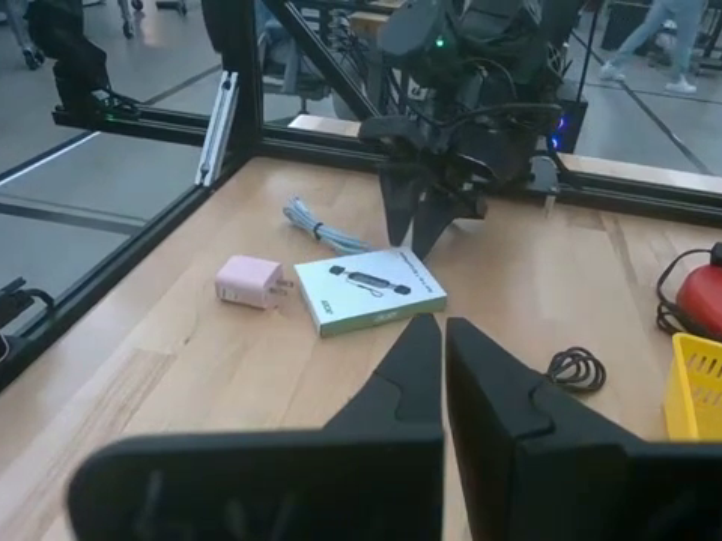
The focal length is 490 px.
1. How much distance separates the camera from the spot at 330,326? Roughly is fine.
Maybe 40 cm.
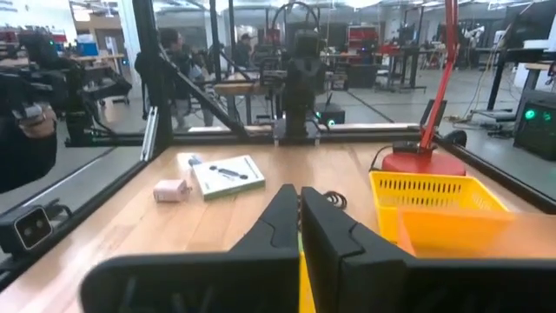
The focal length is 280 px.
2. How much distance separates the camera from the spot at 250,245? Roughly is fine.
Maybe 6 cm.
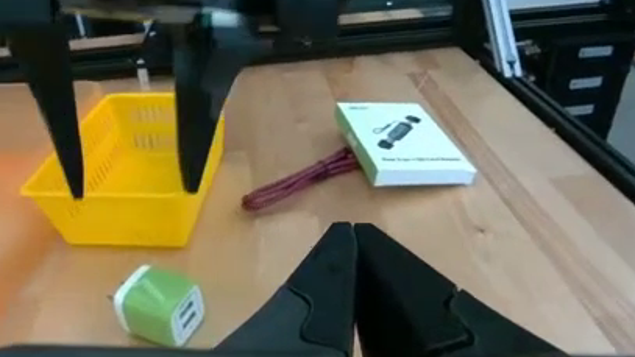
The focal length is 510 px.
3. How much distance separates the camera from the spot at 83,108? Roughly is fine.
Maybe 42 cm.
